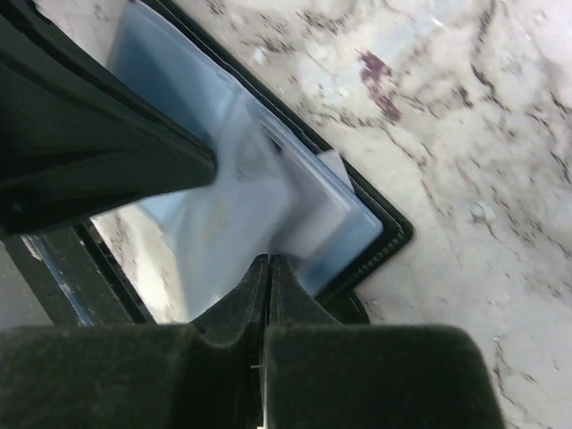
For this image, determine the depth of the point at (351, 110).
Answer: ~5.0 inches
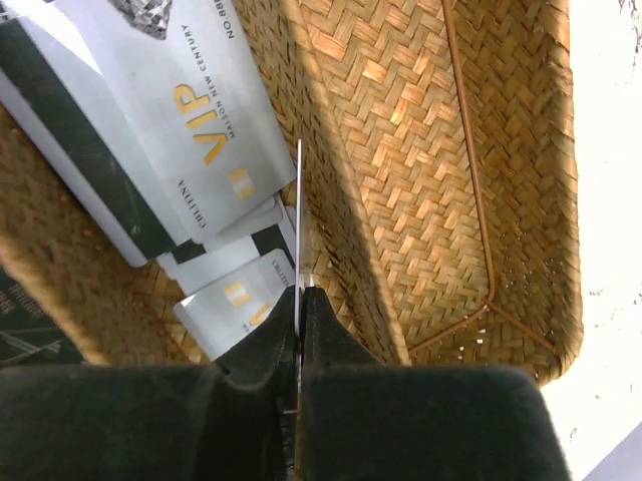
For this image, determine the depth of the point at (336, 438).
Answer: ~1.2 inches
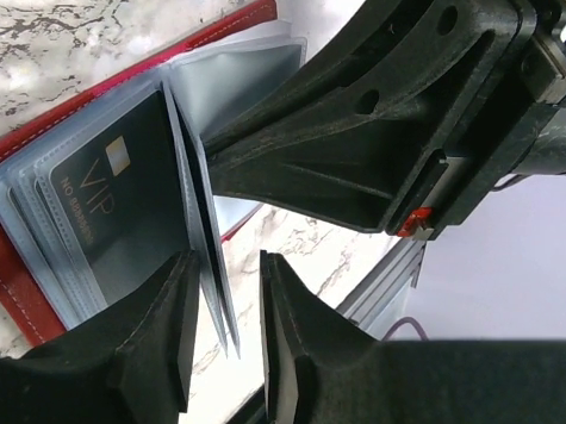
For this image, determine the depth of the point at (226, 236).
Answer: ~9.6 inches
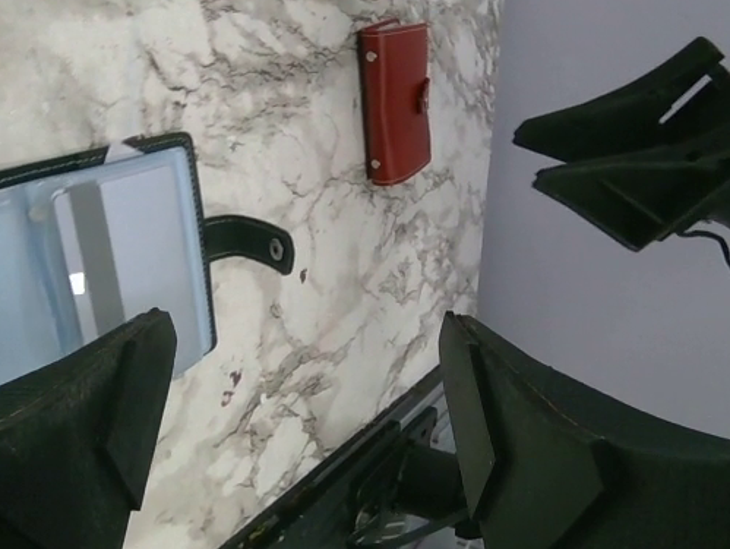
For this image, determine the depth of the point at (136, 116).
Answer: ~8.5 inches
